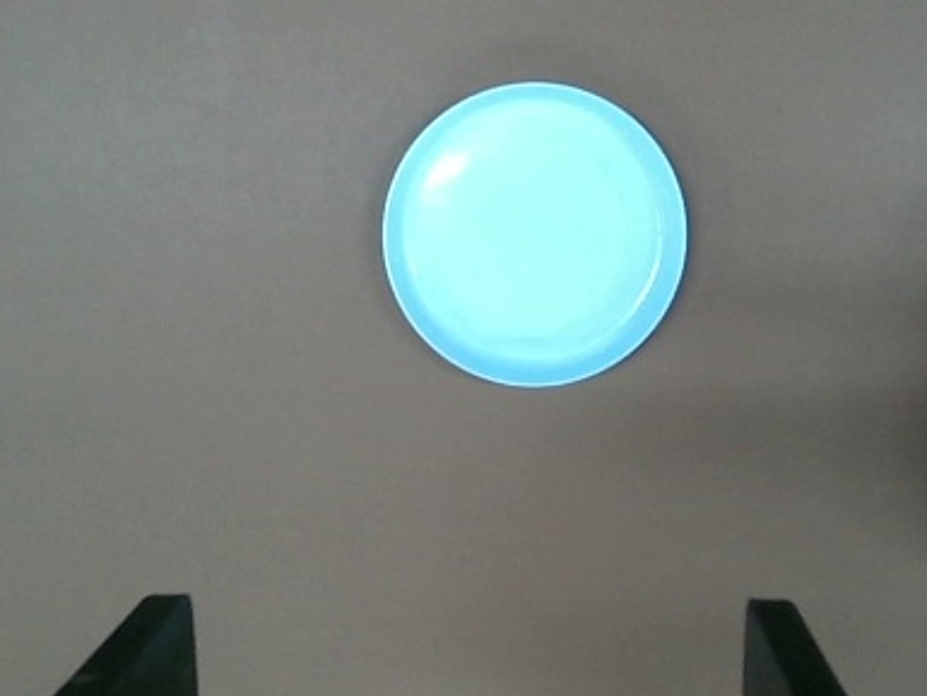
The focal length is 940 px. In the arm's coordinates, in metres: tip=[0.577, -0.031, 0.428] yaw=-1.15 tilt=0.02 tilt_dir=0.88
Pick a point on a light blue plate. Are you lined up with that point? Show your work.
Light blue plate: pixel (533, 229)
Going straight down, the gripper lands at: (519, 351)
Gap right in the picture ≈ 0.010 m
Gap up in the picture ≈ 0.077 m
Picture right, in the arm's axes = (cos(yaw), sin(yaw)) = (cos(-1.15), sin(-1.15)) = (0.408, -0.913)
Picture up, in the arm's axes = (-sin(yaw), cos(yaw)) = (0.913, 0.408)
Move = gap right × picture right + gap up × picture up = 0.010 × (0.408, -0.913) + 0.077 × (0.913, 0.408) = (0.074, 0.022) m
New position = tip + move = (0.577, -0.031) + (0.074, 0.022) = (0.651, -0.009) m
Distance to move = √(0.074² + 0.022²) = 0.077 m
Lined up (within 0.02 m)? 0.077 ≥ 0.02, so no
